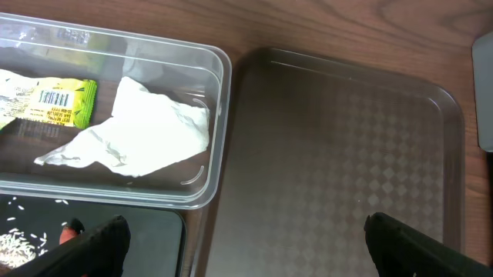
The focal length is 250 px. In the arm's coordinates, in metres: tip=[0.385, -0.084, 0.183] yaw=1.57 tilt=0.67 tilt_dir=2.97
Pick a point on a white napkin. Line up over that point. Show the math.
White napkin: at (152, 135)
Where the gripper would land: (224, 203)
Gap right in the picture ≈ -0.079 m
Gap up in the picture ≈ 0.071 m
Picture right, in the arm's axes = (cos(yaw), sin(yaw)) = (cos(1.57), sin(1.57)) = (0.001, 1.000)
Picture up, in the arm's axes = (-sin(yaw), cos(yaw)) = (-1.000, 0.001)
Move = gap right × picture right + gap up × picture up = -0.079 × (0.001, 1.000) + 0.071 × (-1.000, 0.001) = (-0.071, -0.079) m
Target = tip + move = (0.385, -0.084) + (-0.071, -0.079) = (0.314, -0.163) m
Length of the move = √((-0.071)² + (-0.079)²) = 0.106 m
Lined up before the move (within 0.02 m)? 0.106 ≥ 0.02, so no
